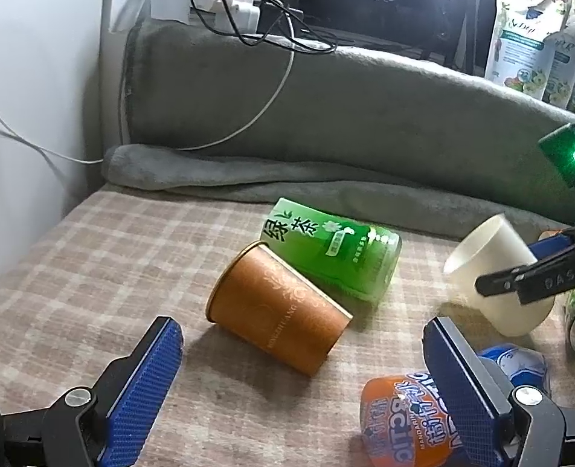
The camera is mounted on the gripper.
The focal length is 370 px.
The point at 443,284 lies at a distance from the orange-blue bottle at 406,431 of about 23.2cm.
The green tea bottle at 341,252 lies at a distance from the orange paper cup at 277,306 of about 9.0cm.
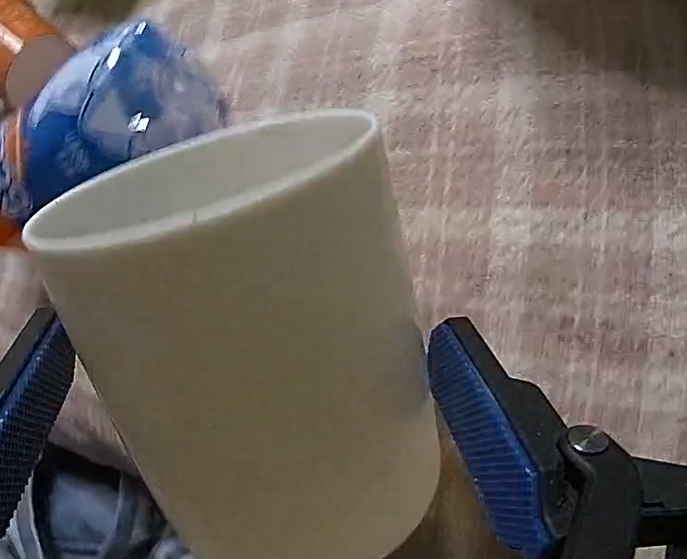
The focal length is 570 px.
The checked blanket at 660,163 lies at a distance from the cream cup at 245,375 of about 11.4cm.
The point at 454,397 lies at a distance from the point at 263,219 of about 5.5cm.
